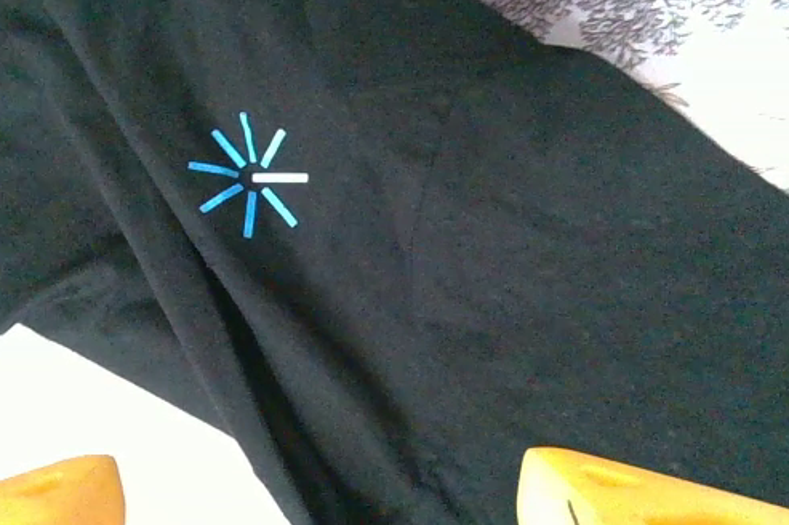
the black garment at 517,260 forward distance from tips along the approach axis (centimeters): 12.4
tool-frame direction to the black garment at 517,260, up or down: down
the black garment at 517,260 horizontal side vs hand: right
